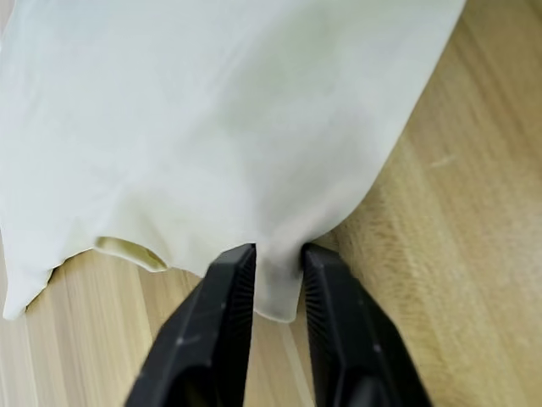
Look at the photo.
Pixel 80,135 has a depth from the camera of 0.18 m.
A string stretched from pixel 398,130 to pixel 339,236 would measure 0.04 m.
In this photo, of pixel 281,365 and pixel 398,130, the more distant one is pixel 281,365.
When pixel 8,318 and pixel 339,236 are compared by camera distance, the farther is pixel 8,318.
